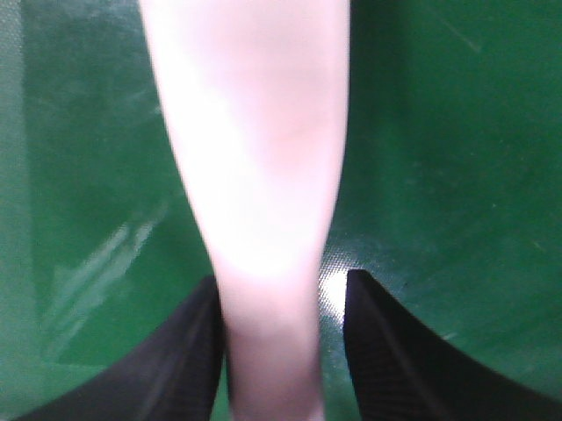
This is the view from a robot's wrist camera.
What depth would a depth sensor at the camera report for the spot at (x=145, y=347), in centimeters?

8.1

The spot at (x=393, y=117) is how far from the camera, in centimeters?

14.6

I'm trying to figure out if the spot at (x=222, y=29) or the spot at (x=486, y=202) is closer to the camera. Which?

spot at (x=222, y=29)

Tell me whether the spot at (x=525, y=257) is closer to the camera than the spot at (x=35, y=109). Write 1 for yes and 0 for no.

0

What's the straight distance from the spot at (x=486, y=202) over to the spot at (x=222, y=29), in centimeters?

11.8

